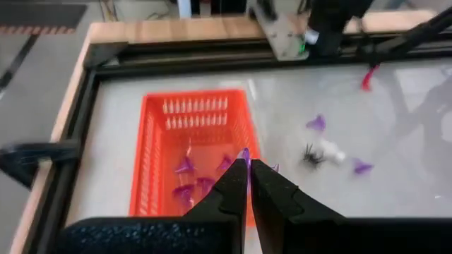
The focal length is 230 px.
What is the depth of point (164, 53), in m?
0.38
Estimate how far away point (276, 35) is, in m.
0.41
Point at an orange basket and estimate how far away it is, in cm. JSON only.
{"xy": [200, 121], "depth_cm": 28.8}
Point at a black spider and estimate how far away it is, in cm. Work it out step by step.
Position in the image: (314, 159)
Edges: (305, 150), (319, 163)
Size in pixels = √((319 − 305)² + (163 − 150)²) = 19 px
Physical size ≈ 2.2 cm
Depth = focal length × physical size / size in pixels = 230 × 2.2 / 19 = 26.6 cm
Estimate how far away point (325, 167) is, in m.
0.28
